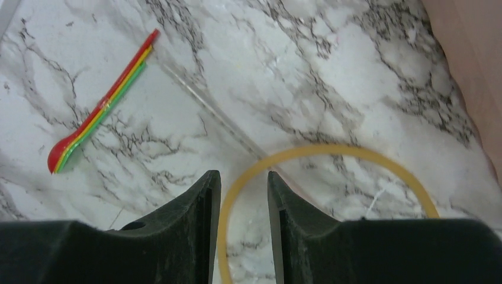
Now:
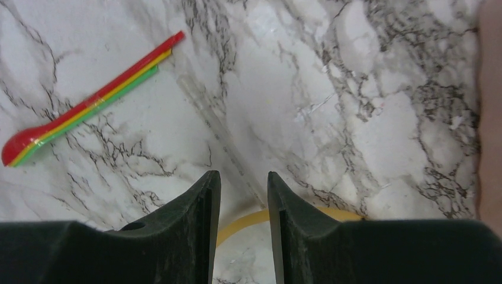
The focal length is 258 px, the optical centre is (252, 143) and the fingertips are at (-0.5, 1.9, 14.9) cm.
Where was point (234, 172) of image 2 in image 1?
[227, 134]
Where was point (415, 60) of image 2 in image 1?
out of view
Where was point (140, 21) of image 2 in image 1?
[124, 31]
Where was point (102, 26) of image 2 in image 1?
[99, 44]
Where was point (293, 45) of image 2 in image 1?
[245, 12]
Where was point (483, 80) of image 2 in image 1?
out of view
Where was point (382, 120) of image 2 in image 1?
[342, 53]
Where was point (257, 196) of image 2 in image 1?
[251, 149]
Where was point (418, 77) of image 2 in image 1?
[360, 5]
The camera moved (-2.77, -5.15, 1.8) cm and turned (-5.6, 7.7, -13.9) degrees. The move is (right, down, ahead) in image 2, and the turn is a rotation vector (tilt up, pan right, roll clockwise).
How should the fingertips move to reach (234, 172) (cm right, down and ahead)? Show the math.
Match in image 1: (227, 134)
Lens distortion: small
Corrected for the turn = (227, 134) rotated by (5.6, -7.7, 13.9) degrees = (197, 98)
Disparity in y = 98 - 172 = -74 px
Pixels from centre = 98 - 143 = -45 px
Depth = (focal length * move down - pixels from centre * move ahead) / disparity = (258 * (-5.15) - (-45) * 1.8) / (-74) = (-1328.7 - (-81)) / (-74) = -1247.7 / (-74) = 16.9 cm
Right of the camera = (x - centre x) * depth / focal length = (234 - 252) * 16.9 / 258 = -1.2 cm
Down from the camera = (y - centre y) * depth / focal length = (172 - 143) * 16.9 / 258 = 1.9 cm
Offset = (right, down, depth) - fingertips = (-1.2, 1.9, 16.9) - (-0.5, 1.9, 14.9) = (-0.7, 0.0, 2.0) cm
Is that point where the fingertips would close? maybe
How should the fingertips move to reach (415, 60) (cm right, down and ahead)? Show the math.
Match in image 1: out of view, so can't triangulate
Depth by eye ≈ 14.9 cm
Right of the camera = (x - centre x) * depth / focal length = (415 - 252) * 14.9 / 258 = 9.4 cm
Down from the camera = (y - centre y) * depth / focal length = (60 - 143) * 14.9 / 258 = -4.8 cm
Offset = (right, down, depth) - fingertips = (9.4, -4.8, 14.9) - (-0.5, 1.9, 14.9) = (9.9, -6.7, 0.0) cm
Is that point where the fingertips would close? no
